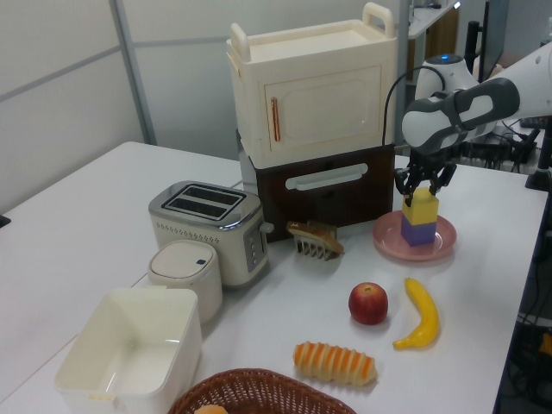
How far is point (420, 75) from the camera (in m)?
1.03
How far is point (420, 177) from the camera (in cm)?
116.1
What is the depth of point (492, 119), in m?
0.82
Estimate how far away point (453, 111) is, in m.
0.87
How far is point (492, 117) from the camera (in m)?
0.81
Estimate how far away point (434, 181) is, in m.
1.18
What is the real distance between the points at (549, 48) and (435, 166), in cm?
41.2
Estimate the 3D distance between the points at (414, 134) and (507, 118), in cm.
17.7
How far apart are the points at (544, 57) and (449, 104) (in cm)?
16.3
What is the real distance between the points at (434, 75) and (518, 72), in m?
0.24
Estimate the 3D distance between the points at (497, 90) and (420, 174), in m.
0.39
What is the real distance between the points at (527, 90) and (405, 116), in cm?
23.7
